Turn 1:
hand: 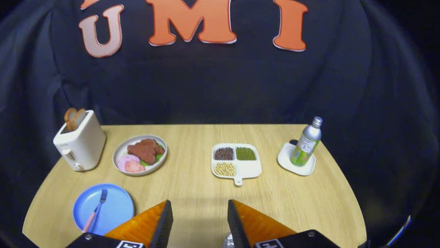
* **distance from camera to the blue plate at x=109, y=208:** 316 mm.
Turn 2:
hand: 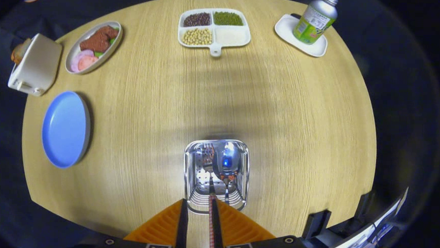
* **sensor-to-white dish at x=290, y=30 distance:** 305 mm.
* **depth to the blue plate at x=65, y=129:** 270 mm.
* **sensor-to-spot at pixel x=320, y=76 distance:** 297 mm.
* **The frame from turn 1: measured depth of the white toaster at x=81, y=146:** 381 mm.
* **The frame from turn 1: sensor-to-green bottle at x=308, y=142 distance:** 420 mm.
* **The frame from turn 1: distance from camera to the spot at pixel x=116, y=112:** 769 mm.
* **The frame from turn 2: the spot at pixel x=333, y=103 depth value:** 291 mm.
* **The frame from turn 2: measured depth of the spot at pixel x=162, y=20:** 323 mm.
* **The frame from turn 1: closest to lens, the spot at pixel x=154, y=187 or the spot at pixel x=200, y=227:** The spot at pixel x=200, y=227.
